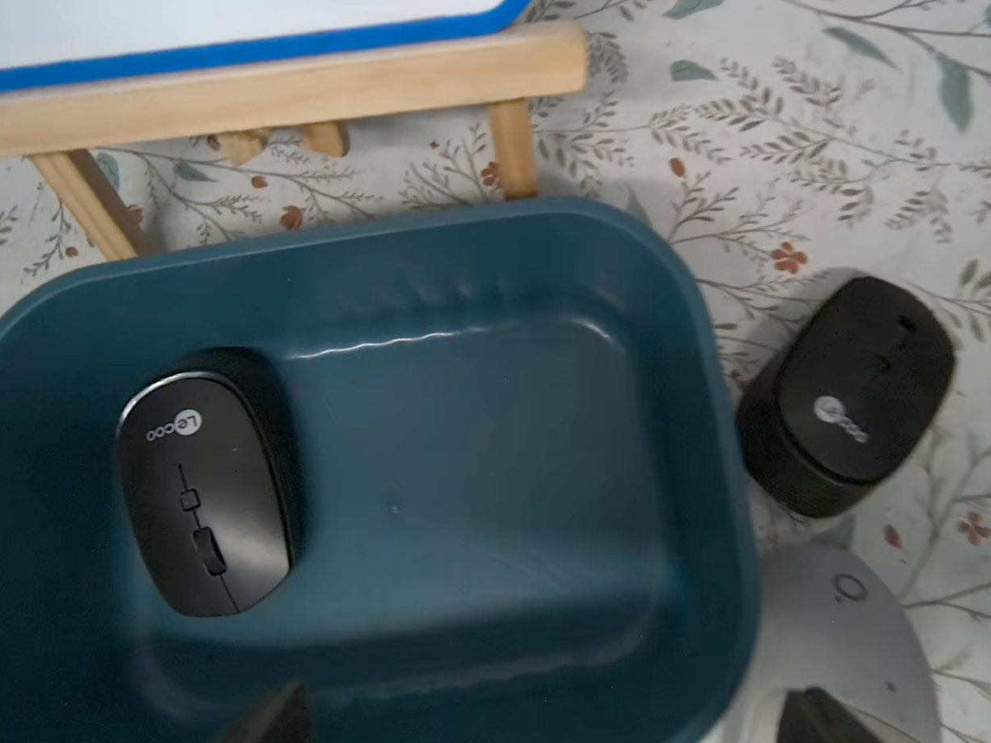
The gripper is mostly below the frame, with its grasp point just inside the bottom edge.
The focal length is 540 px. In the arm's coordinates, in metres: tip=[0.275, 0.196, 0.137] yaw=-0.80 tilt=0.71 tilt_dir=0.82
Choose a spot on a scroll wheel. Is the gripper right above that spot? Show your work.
Scroll wheel: at (206, 543)
Where the gripper would land: (567, 627)
Error right in the picture ≈ -0.133 m
Error up in the picture ≈ 0.028 m
Picture right, in the arm's axes = (cos(yaw), sin(yaw)) = (cos(-0.80), sin(-0.80)) = (0.697, -0.717)
Picture up, in the arm's axes = (-sin(yaw), cos(yaw)) = (0.717, 0.697)
Move = error right × picture right + error up × picture up = -0.133 × (0.697, -0.717) + 0.028 × (0.717, 0.697) = (-0.073, 0.115) m
Target = tip + move = (0.275, 0.196) + (-0.073, 0.115) = (0.202, 0.311) m
Length of the move = √((-0.073)² + 0.115²) = 0.136 m
Lined up (within 0.02 m)? 0.136 ≥ 0.02, so no
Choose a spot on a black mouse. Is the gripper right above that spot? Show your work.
Black mouse: at (206, 432)
Where the gripper would land: (567, 627)
Error right in the picture ≈ -0.135 m
Error up in the picture ≈ 0.065 m
Picture right, in the arm's axes = (cos(yaw), sin(yaw)) = (cos(-0.80), sin(-0.80)) = (0.697, -0.717)
Picture up, in the arm's axes = (-sin(yaw), cos(yaw)) = (0.717, 0.697)
Move = error right × picture right + error up × picture up = -0.135 × (0.697, -0.717) + 0.065 × (0.717, 0.697) = (-0.047, 0.142) m
Target = tip + move = (0.275, 0.196) + (-0.047, 0.142) = (0.228, 0.338) m
Length of the move = √((-0.047)² + 0.142²) = 0.150 m
Lined up (within 0.02 m)? 0.150 ≥ 0.02, so no
